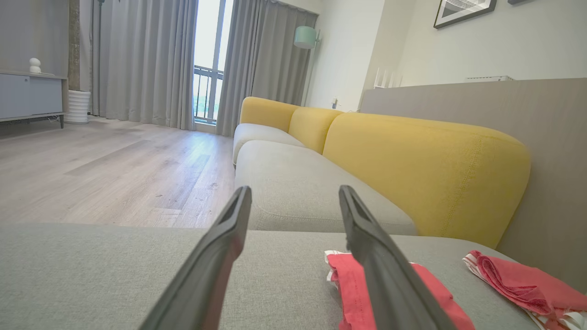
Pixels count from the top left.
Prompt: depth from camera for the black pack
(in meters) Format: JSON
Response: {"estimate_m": null}

Prompt: Along the viewing direction, how far away is the mint lamp shade? (in meters) Format: JSON
Response: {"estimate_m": 2.9}

Prompt: what depth is the long grey-and-yellow fabric sofa located at (x=294, y=183) at
(in meters) Format: JSON
Response: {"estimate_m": 0.8}

